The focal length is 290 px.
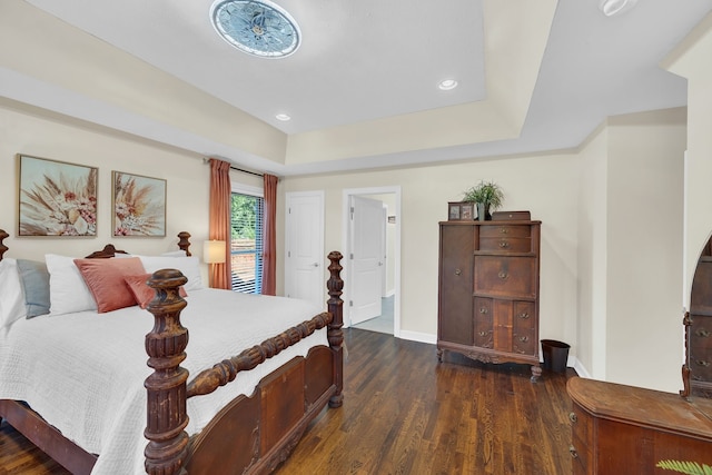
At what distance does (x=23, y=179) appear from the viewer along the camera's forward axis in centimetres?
225

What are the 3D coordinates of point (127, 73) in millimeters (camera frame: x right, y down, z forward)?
(-1772, -1268, 2234)

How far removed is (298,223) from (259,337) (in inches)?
120

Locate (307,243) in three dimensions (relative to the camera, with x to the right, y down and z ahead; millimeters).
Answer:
(-757, 87, 4512)

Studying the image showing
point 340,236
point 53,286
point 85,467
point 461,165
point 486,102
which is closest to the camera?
point 85,467

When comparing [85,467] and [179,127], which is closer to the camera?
[85,467]

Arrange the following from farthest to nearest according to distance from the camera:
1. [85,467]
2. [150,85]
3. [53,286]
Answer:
[150,85]
[53,286]
[85,467]

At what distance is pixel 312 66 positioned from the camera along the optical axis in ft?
7.45

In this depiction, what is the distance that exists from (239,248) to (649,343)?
4.40m

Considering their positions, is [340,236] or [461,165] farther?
[340,236]

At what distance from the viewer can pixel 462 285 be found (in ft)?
9.93

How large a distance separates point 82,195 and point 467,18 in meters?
3.37

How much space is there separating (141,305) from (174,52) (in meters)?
1.87

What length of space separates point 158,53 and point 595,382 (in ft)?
11.2

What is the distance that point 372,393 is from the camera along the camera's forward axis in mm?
2516

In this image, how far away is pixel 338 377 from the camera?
2.30 meters

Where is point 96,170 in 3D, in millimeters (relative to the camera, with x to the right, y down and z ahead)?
(-2399, -616, 2662)

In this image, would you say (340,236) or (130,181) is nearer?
(130,181)

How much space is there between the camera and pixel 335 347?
2299 mm

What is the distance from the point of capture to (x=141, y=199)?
300cm

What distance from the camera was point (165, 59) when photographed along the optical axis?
87.3 inches

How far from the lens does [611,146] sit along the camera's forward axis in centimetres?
226

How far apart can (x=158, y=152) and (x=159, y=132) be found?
0.45 metres
